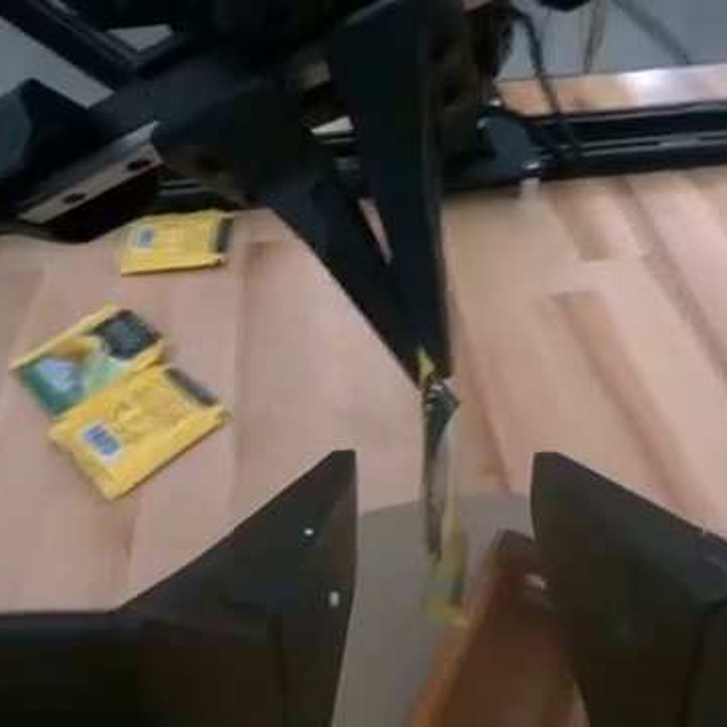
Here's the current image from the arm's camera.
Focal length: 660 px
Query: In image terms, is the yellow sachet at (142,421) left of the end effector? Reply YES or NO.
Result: YES.
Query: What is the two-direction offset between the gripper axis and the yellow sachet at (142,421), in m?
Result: left: 0.144, then down: 0.095
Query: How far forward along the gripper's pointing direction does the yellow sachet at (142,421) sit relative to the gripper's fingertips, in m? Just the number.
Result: 0.224
